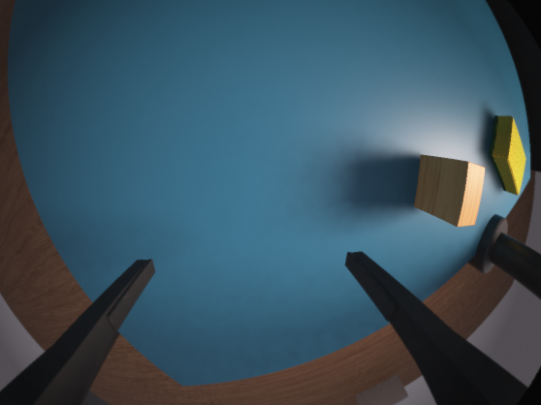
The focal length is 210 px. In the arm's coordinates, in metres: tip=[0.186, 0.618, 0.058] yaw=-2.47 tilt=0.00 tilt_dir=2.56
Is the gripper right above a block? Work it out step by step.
Block: at (450, 189)
Going straight down, the gripper lands at: (248, 223)
Error right in the image ≈ 0.140 m
Error up in the image ≈ 0.030 m
Image right, in the arm's axes = (cos(yaw), sin(yaw)) = (cos(-2.47), sin(-2.47)) = (-0.783, -0.622)
Image up, in the arm's axes = (-sin(yaw), cos(yaw)) = (0.622, -0.783)
Move = error right × image right + error up × image up = 0.140 × (-0.783, -0.622) + 0.030 × (0.622, -0.783) = (-0.091, -0.111) m
Target = tip + move = (0.186, 0.618) + (-0.091, -0.111) = (0.095, 0.507) m
Length of the move = √((-0.091)² + (-0.111)²) = 0.144 m
Lined up (within 0.02 m)? 0.144 ≥ 0.02, so no
